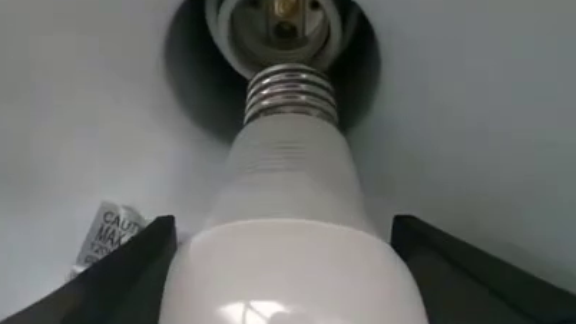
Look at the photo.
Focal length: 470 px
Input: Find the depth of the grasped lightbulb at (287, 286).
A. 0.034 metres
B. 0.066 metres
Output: B
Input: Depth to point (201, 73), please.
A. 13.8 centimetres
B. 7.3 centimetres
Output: A
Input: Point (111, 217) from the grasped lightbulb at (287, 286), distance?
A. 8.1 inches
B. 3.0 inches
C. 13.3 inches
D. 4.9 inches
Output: B
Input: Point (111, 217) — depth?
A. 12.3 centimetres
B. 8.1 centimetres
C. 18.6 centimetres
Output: A
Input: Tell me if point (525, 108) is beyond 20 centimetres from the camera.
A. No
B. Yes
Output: A
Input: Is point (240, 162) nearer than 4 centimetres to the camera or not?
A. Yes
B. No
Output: B
